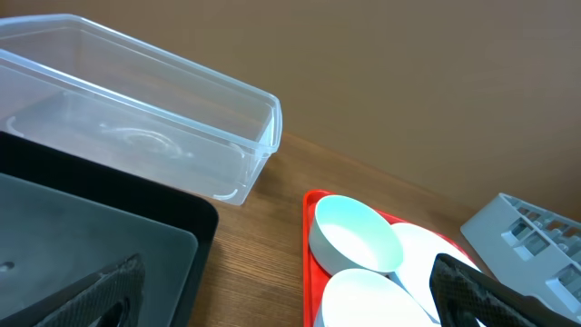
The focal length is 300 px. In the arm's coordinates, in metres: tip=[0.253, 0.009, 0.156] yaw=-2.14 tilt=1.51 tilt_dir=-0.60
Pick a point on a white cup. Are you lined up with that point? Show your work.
White cup: pixel (354, 242)
Spot straight below the gripper: below the image
Error right in the image ≈ 0.164 m
Error up in the image ≈ 0.224 m
Image right, in the arm's axes = (cos(yaw), sin(yaw)) = (cos(-2.14), sin(-2.14)) = (-0.539, -0.842)
Image up, in the arm's axes = (-sin(yaw), cos(yaw)) = (0.842, -0.539)
Move = error right × image right + error up × image up = 0.164 × (-0.539, -0.842) + 0.224 × (0.842, -0.539) = (0.100, -0.259) m
Target = tip + move = (0.253, 0.009) + (0.100, -0.259) = (0.353, -0.250) m
Length of the move = √(0.100² + (-0.259)²) = 0.278 m
Lined up (within 0.02 m)? 0.278 ≥ 0.02, so no
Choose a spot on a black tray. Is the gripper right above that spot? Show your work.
Black tray: pixel (37, 163)
Spot straight below the gripper: below the image
Error right in the image ≈ -0.188 m
Error up in the image ≈ 0.166 m
Image right, in the arm's axes = (cos(yaw), sin(yaw)) = (cos(-2.14), sin(-2.14)) = (-0.539, -0.842)
Image up, in the arm's axes = (-sin(yaw), cos(yaw)) = (0.842, -0.539)
Move = error right × image right + error up × image up = -0.188 × (-0.539, -0.842) + 0.166 × (0.842, -0.539) = (0.241, 0.069) m
Target = tip + move = (0.253, 0.009) + (0.241, 0.069) = (0.494, 0.078) m
Length of the move = √(0.241² + 0.069²) = 0.251 m
Lined up (within 0.02 m)? 0.251 ≥ 0.02, so no
